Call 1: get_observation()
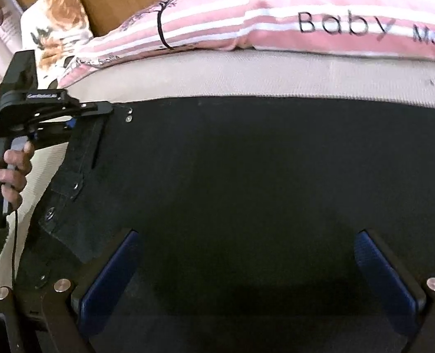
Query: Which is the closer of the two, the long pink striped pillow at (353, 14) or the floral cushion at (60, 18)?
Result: long pink striped pillow
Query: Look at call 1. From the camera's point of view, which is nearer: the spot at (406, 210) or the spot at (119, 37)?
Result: spot at (406, 210)
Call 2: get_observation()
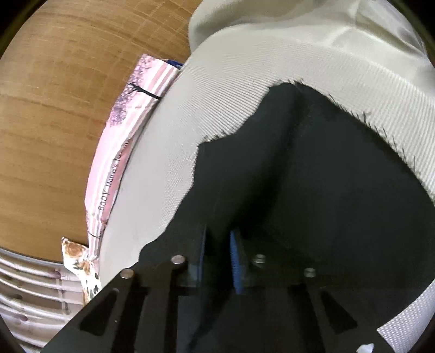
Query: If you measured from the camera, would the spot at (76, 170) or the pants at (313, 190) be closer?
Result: pants at (313, 190)
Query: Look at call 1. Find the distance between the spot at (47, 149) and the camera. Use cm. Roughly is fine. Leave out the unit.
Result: 39
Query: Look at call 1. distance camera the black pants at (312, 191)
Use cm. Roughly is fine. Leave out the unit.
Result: 17
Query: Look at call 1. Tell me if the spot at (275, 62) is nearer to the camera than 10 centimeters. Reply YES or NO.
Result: NO
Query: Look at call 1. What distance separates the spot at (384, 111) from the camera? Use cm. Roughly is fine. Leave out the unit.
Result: 17
